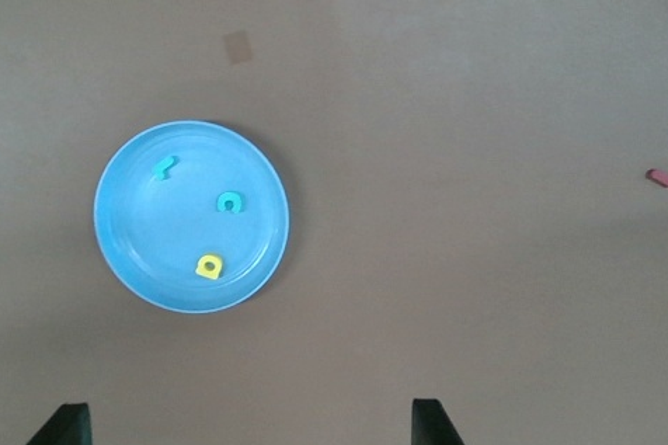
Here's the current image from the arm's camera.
The blue plate at column 190, row 198 is roughly 7.8 inches across.
